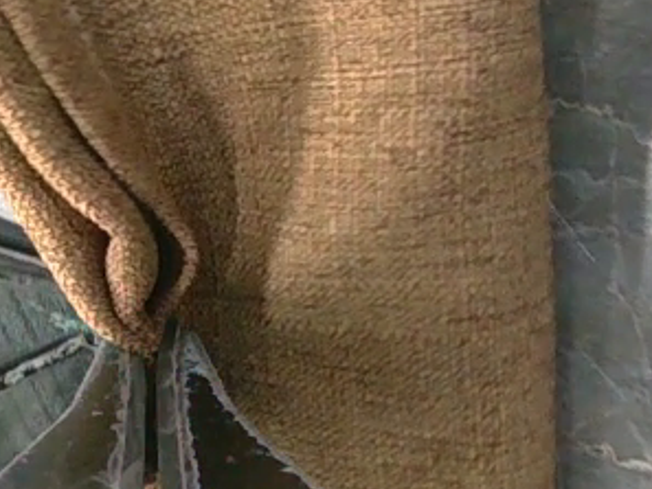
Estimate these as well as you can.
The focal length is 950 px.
the spot at pixel (611,332) distance to camera:
13.8cm
the spot at pixel (148,340) distance to camera:
13.1cm
the spot at pixel (293,31) distance from lens:
12.2cm
the spot at pixel (391,455) z distance from camera:
13.8cm
